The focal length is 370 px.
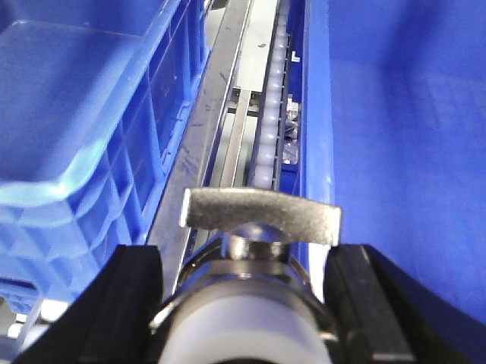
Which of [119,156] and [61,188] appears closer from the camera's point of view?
[61,188]

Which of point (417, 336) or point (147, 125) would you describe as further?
point (147, 125)

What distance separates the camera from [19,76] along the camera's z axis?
0.515m

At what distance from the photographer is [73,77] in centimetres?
51.6

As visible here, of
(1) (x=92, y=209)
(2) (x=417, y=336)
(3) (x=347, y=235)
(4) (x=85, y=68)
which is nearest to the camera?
(2) (x=417, y=336)

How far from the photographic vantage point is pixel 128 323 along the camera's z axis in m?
0.075

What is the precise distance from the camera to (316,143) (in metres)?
0.233

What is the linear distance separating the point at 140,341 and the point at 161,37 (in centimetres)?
28.5

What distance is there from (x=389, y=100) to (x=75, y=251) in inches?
17.22

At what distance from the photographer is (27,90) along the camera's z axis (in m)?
0.501

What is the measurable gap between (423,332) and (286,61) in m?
0.554

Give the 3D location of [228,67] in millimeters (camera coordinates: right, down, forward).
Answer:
(-21, -151, 549)

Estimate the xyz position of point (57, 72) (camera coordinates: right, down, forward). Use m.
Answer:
(-0.257, -0.136, 0.520)

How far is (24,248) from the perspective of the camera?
0.755 feet

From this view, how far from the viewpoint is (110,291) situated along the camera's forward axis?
8.5 cm

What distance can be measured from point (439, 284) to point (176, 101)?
33.7 centimetres

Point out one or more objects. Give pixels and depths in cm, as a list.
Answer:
- steel roller rail [267, 114]: 51.7 cm
- deep blue plastic shelf box [402, 151]: 46.3 cm

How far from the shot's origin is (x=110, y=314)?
7.8 cm
